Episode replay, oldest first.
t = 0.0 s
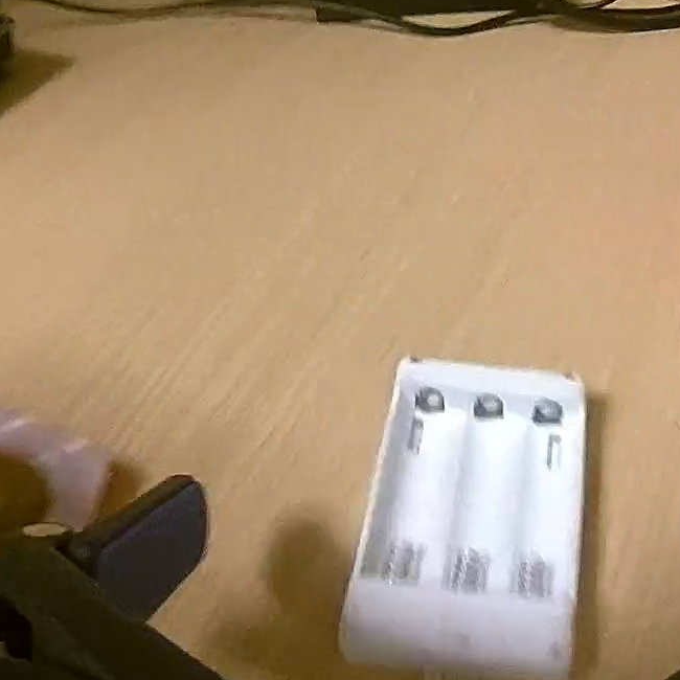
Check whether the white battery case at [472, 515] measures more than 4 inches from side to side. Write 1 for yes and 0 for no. 0
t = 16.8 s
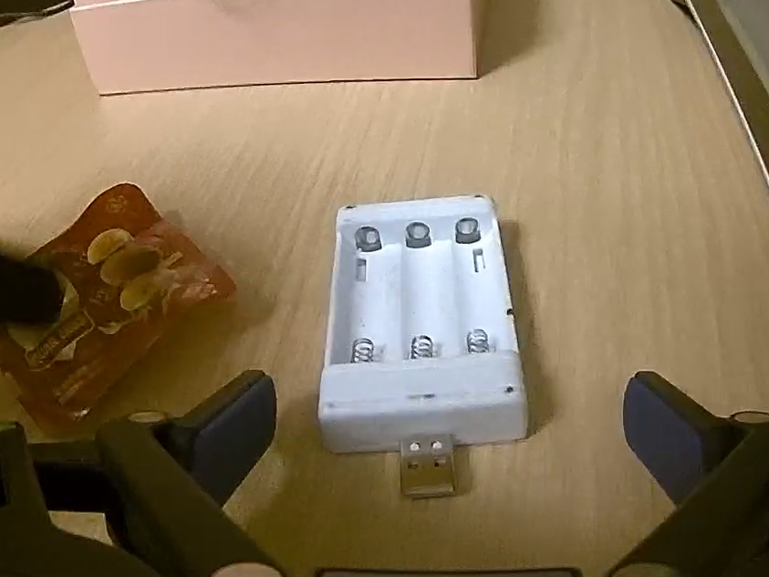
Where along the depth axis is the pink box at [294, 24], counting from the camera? 11 inches.
